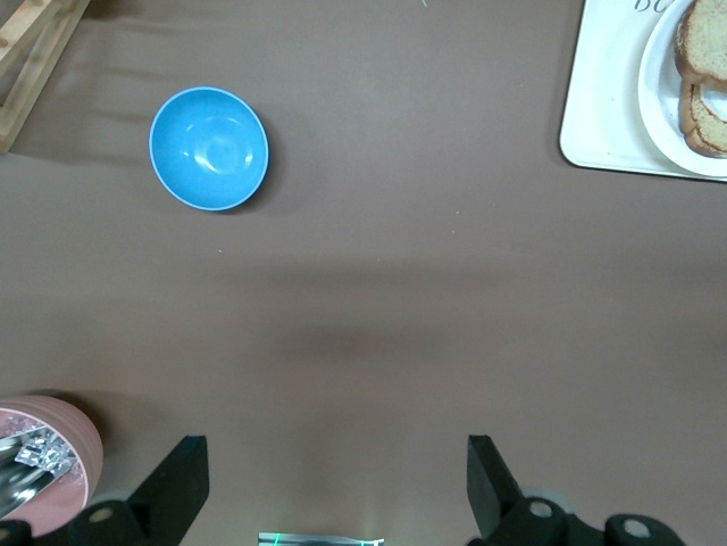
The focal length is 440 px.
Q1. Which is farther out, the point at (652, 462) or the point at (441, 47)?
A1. The point at (652, 462).

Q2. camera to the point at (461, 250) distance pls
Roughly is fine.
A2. Around 57 centimetres.

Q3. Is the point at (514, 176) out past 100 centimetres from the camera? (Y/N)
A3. N.

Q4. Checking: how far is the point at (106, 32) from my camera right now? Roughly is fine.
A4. Around 51 centimetres.

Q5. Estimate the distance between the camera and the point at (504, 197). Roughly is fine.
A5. Around 55 centimetres.

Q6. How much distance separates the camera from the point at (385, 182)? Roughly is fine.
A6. Around 55 centimetres.

